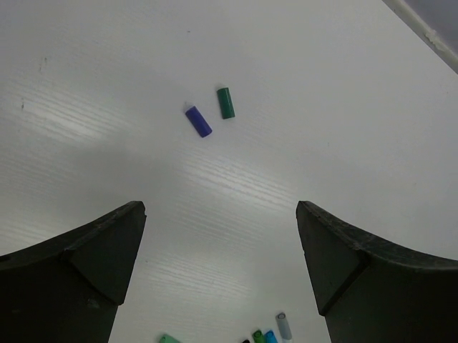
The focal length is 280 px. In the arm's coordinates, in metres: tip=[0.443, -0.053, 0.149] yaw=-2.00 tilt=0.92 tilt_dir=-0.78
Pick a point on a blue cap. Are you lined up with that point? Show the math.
Blue cap: pixel (202, 128)
Spot straight below the gripper: (169, 187)
Error right in the image ≈ 0.031 m
Error up in the image ≈ 0.057 m
Image right, in the arm's axes = (cos(yaw), sin(yaw)) = (cos(-2.00), sin(-2.00)) = (-0.416, -0.909)
Image up, in the arm's axes = (-sin(yaw), cos(yaw)) = (0.909, -0.416)
Move = error right * image right + error up * image up = 0.031 * (-0.416, -0.909) + 0.057 * (0.909, -0.416) = (0.039, -0.052) m
Goal = tip + move = (0.443, -0.053) + (0.039, -0.052) = (0.482, -0.105) m
Distance to move = sqrt(0.039^2 + (-0.052)^2) = 0.065 m
Lined up (within 0.02 m)? 0.065 >= 0.02, so no
